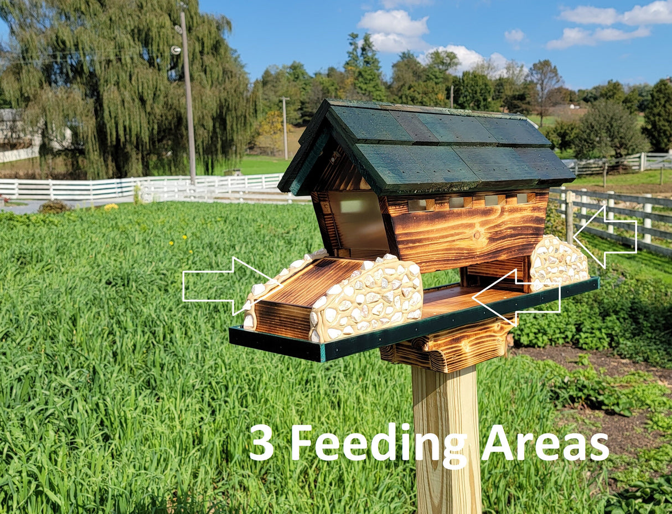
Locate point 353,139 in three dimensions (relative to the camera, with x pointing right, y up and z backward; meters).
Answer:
(0.04, 0.28, -1.42)

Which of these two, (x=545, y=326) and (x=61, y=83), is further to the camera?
(x=61, y=83)

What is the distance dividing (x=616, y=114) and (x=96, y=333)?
3701 cm

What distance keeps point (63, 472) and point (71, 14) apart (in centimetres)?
2857

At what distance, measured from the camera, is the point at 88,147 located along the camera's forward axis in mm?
27562

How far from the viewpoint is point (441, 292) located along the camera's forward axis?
1.98m

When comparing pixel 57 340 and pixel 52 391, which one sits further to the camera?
pixel 57 340

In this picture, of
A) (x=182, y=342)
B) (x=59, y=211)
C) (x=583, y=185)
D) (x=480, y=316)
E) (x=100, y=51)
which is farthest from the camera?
(x=583, y=185)

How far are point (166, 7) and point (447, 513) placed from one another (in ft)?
98.7

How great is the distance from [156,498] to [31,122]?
26.9 m

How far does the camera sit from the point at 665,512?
3.39 m

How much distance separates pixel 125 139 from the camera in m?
28.0

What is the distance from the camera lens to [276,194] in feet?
87.7

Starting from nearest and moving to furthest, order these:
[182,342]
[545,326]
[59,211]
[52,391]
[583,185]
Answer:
1. [52,391]
2. [182,342]
3. [545,326]
4. [59,211]
5. [583,185]

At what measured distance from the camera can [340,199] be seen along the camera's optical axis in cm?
171

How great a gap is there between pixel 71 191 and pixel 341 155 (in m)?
30.5

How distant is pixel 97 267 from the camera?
740 cm

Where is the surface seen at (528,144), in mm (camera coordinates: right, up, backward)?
(600, 349, -1873)

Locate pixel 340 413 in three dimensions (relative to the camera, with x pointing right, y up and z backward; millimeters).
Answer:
(29, -956, -3684)

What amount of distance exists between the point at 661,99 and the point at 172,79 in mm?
29116

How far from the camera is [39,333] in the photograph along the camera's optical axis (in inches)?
188

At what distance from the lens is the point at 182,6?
28.0 m

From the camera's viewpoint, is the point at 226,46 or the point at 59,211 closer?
the point at 59,211
